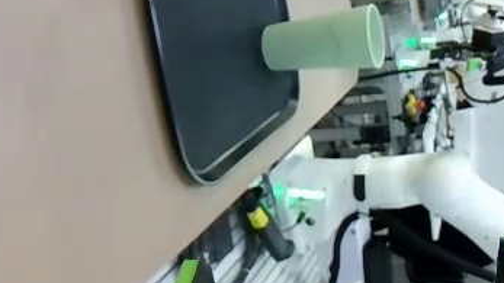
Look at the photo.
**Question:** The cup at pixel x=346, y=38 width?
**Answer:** 2.7 in

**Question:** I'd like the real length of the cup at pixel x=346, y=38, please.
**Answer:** 6.8 in

